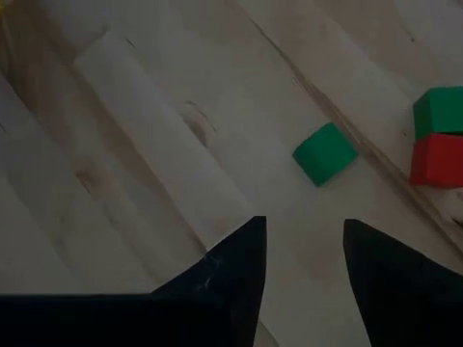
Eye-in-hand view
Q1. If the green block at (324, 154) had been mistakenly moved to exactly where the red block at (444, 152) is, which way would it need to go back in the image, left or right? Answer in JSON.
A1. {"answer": "left"}

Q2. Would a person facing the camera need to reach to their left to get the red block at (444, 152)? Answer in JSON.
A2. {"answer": "yes"}

